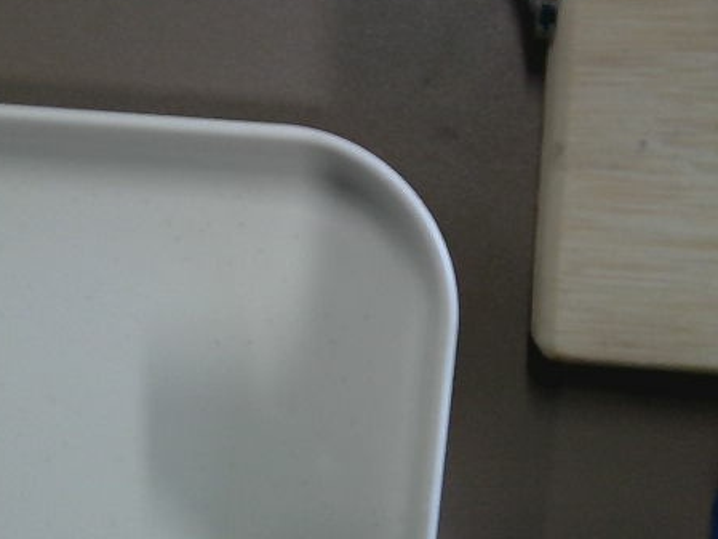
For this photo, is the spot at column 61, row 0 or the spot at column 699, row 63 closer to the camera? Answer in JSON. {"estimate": "spot at column 699, row 63"}
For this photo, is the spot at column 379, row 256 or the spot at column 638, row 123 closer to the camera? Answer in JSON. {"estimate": "spot at column 638, row 123"}
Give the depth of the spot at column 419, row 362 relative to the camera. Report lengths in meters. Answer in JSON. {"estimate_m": 0.147}
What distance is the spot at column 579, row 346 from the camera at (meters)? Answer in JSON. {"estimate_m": 0.129}
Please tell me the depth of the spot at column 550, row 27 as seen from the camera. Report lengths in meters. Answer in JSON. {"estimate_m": 0.130}
